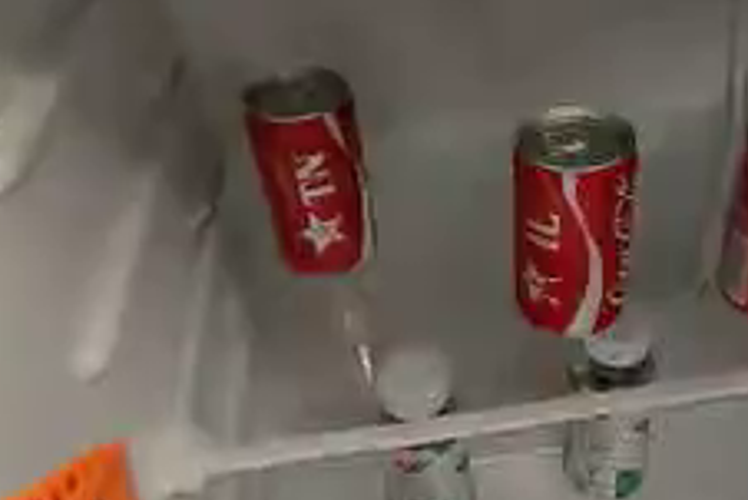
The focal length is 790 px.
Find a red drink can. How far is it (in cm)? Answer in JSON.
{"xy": [302, 117], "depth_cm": 38.9}
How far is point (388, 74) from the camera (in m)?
0.540
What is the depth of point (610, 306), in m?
0.395
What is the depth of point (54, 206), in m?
0.294
